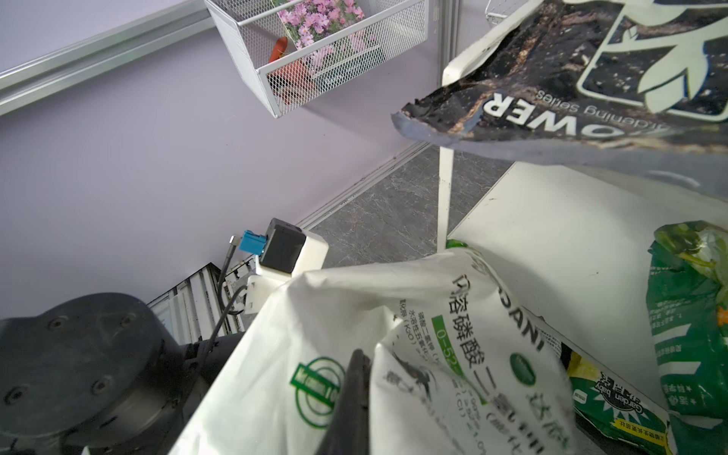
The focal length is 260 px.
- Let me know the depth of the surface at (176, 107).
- It's 0.380m away.
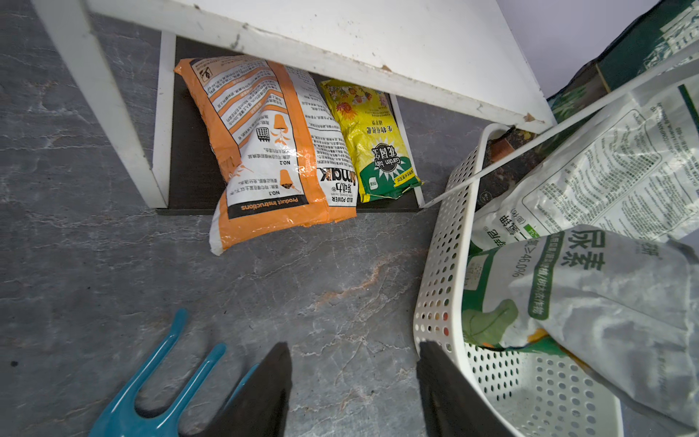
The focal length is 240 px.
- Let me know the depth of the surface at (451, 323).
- It's 0.199m away.
